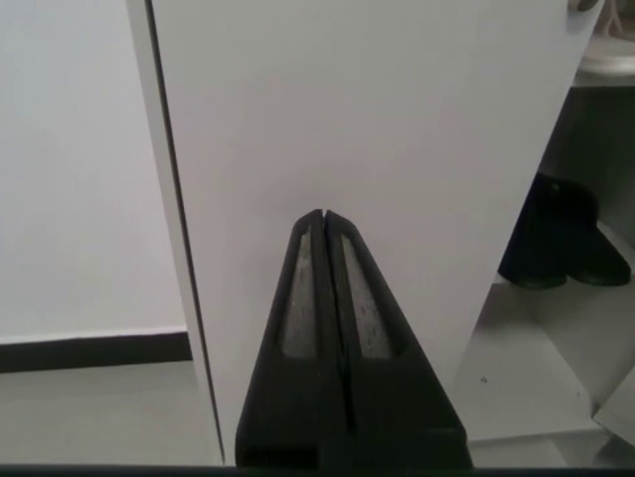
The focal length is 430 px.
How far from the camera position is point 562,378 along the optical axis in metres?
0.553

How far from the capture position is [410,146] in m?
0.238

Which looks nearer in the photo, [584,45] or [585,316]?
[584,45]

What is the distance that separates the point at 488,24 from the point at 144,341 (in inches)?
23.17

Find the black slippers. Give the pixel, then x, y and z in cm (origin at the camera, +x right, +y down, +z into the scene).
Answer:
[561, 239], at (23.8, 0.1, 44.4)

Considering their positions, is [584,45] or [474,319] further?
[474,319]

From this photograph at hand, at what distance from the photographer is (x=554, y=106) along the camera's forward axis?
239 millimetres

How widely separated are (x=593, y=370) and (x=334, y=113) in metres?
0.487

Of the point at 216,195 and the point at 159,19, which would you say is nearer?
the point at 159,19

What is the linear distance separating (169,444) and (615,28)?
650mm

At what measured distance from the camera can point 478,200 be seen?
269mm

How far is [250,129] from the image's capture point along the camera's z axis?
0.214 meters

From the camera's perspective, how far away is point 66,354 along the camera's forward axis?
613 mm

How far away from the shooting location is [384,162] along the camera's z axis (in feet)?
0.789

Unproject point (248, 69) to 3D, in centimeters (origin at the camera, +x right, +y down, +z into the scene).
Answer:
(-3.2, -7.6, 19.6)

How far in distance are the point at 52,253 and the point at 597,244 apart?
1.998 feet

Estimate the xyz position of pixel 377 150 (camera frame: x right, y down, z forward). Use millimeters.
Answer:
(31, -47, 235)

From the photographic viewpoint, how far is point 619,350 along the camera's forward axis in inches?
19.09
